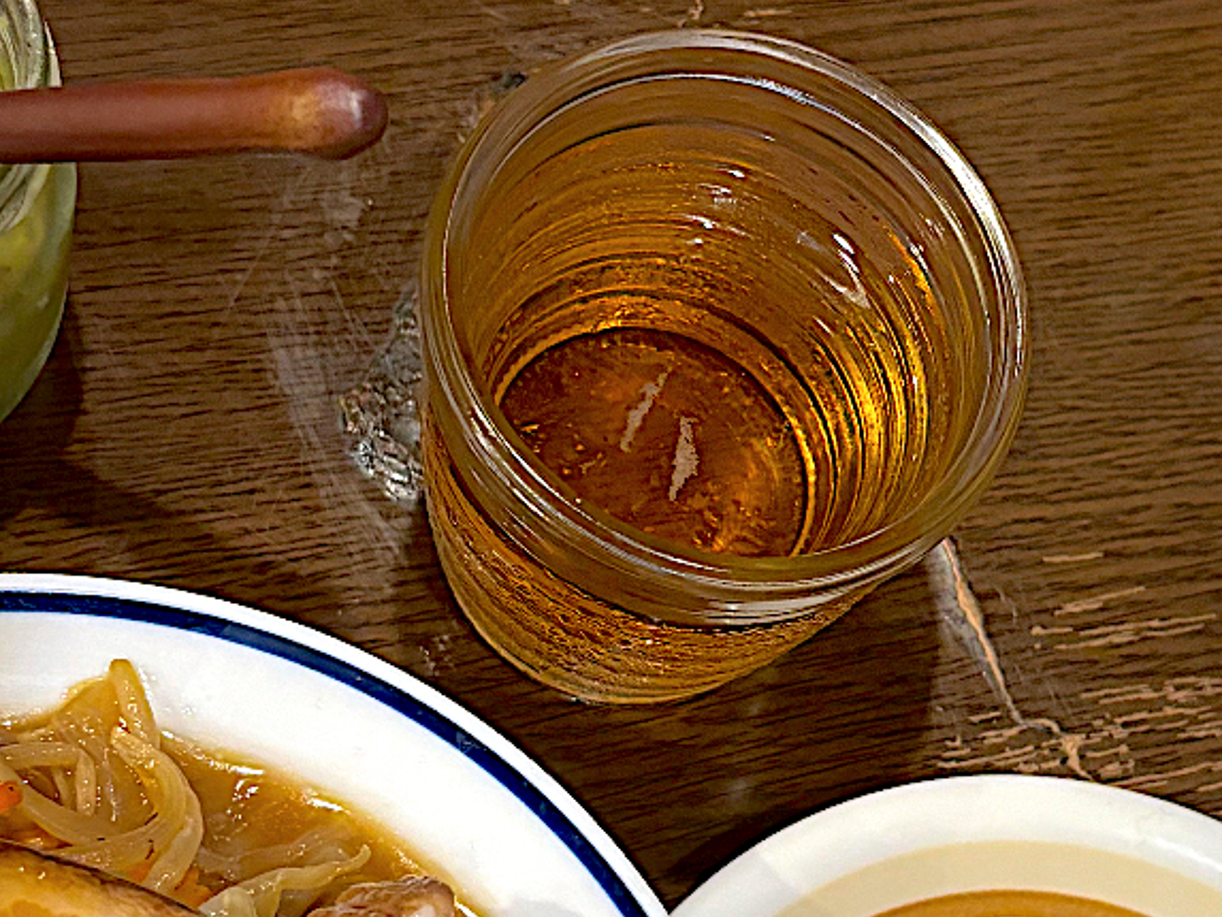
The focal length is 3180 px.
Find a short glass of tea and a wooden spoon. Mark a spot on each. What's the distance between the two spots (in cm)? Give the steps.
Short glass of tea: at (702, 357), depth ≈ 45.4 cm
Wooden spoon: at (54, 126), depth ≈ 37.3 cm
Difference across the image ≈ 7.7 cm
Depth difference = 45.4 - 37.3 = 8.1 cm
Total distance = √(difference across the image² + depth difference²) = √(7.7² + 8.1²) = 11.2 cm
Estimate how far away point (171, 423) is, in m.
0.458
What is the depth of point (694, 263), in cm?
45.1
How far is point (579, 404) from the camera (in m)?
0.446
